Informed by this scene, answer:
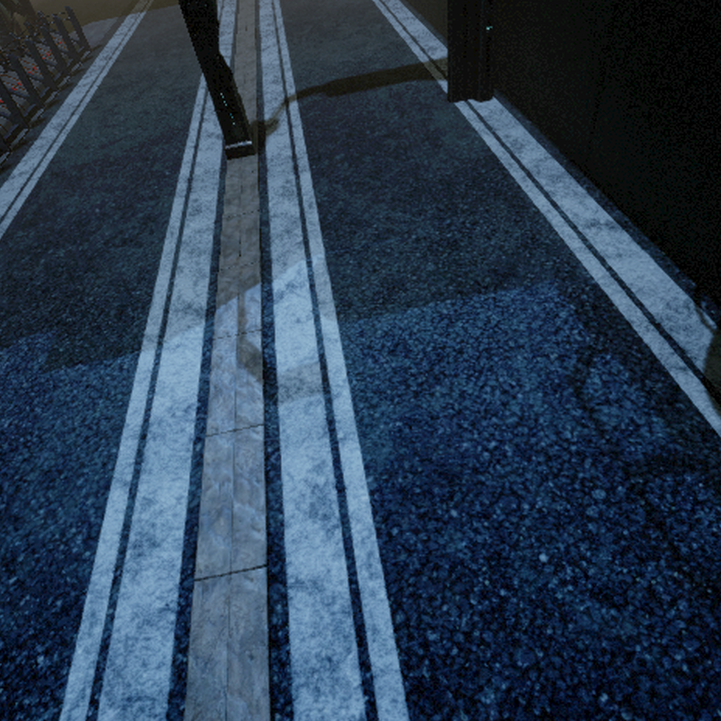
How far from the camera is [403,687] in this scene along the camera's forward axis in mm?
3335

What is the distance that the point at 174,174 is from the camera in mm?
8242

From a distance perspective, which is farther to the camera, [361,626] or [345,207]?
[345,207]

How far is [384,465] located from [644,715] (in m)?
2.16

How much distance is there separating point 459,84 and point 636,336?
235 inches

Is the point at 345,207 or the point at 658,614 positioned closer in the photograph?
the point at 658,614

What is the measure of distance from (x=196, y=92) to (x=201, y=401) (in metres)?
9.07

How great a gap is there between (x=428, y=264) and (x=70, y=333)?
437cm

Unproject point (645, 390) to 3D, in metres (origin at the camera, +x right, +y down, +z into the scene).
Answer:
(2.47, 0.23, 4.43)

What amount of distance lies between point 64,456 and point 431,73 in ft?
30.9

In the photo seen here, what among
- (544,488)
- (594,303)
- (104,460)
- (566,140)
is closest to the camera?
(544,488)

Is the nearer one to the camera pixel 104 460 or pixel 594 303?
pixel 104 460

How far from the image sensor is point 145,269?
654 centimetres

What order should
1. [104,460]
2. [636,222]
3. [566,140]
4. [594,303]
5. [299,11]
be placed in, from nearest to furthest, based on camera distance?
[104,460], [594,303], [636,222], [566,140], [299,11]

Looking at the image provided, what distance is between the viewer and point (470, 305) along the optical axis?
5352 mm

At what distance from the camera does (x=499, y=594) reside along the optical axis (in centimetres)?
359

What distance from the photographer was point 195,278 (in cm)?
628

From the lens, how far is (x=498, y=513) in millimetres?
3930

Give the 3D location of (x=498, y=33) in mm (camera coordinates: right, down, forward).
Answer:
(2393, -5702, 8139)

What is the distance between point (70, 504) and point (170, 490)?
889 mm

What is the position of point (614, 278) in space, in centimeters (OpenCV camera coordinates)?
(271, -90, 533)

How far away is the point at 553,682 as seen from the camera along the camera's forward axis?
3.26 metres

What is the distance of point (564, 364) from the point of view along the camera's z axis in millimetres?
4712
